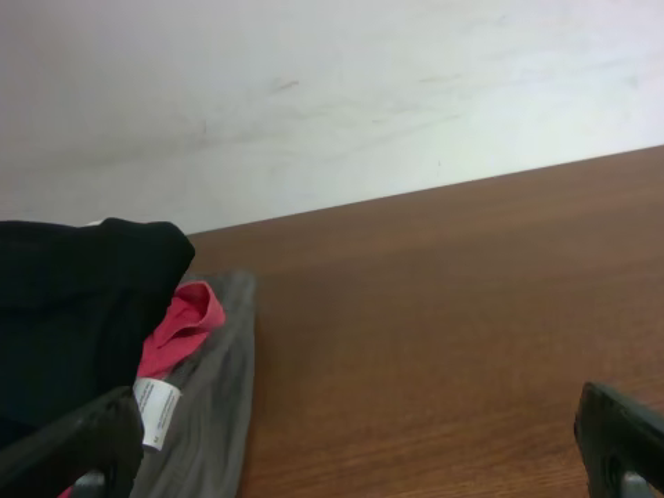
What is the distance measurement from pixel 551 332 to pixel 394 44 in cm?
38.6

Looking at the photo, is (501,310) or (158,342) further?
(501,310)

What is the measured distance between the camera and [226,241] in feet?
1.960

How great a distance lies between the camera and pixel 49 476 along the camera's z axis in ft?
0.233

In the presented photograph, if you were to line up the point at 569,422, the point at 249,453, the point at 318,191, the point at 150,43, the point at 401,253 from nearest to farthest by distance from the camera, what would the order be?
the point at 569,422 → the point at 249,453 → the point at 401,253 → the point at 150,43 → the point at 318,191

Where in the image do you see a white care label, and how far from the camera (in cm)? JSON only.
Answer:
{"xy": [157, 412], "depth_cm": 24.4}

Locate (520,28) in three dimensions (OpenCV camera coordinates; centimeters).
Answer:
(23.3, -27.3, 53.7)

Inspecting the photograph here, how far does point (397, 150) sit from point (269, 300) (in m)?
0.279

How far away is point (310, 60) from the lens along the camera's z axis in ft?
1.801

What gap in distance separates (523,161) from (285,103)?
0.335m

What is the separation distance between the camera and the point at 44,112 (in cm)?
56.9

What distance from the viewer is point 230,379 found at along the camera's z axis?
34.1 centimetres

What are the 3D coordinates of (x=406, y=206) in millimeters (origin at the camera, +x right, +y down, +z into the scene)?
(98, -55, 585)

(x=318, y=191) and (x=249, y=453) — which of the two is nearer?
(x=249, y=453)

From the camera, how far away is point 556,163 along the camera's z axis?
615 mm

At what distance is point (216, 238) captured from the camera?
24.08 inches

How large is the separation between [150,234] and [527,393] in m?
0.266

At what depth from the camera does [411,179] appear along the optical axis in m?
0.619
